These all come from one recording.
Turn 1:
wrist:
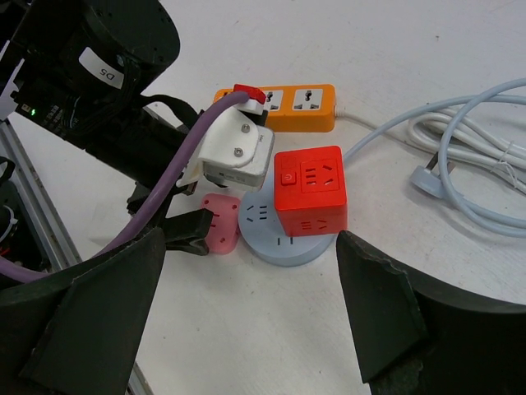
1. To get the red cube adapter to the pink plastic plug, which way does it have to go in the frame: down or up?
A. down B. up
A
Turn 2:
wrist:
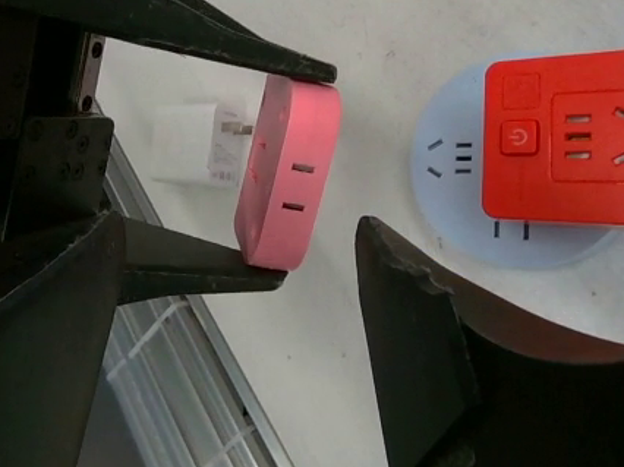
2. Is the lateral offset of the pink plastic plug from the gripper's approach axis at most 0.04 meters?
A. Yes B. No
A
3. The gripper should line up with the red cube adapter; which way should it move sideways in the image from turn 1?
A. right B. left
A
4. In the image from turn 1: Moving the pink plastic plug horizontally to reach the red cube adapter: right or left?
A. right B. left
A
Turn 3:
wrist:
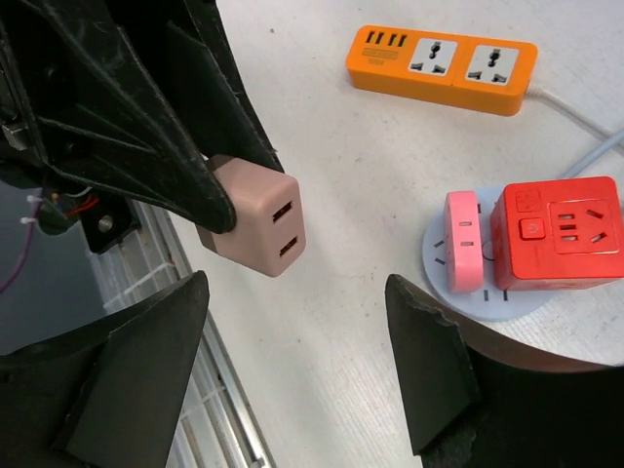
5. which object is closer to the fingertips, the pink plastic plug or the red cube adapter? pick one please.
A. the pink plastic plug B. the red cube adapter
A
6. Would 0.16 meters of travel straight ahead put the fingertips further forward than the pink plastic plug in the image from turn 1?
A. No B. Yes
B
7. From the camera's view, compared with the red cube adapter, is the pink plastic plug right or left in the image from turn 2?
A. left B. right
A
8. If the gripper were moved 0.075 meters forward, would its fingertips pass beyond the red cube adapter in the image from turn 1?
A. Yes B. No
B
